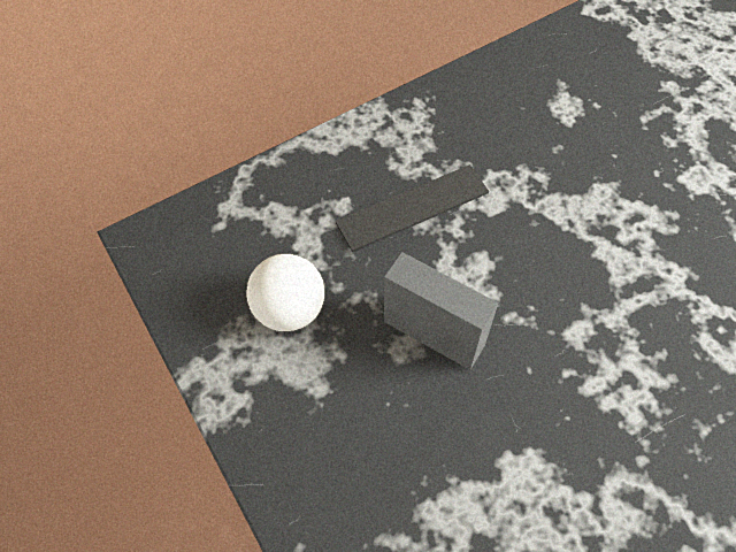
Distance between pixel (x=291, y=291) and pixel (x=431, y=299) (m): 0.094
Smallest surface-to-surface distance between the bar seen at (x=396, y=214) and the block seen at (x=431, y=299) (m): 0.052
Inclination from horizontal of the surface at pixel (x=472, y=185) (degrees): 0
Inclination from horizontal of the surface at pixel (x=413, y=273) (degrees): 0
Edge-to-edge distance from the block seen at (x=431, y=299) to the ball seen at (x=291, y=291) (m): 0.043
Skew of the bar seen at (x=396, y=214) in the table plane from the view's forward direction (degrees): 65
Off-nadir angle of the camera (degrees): 29
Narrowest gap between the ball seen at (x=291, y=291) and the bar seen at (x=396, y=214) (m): 0.044
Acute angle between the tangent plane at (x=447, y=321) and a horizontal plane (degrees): 90
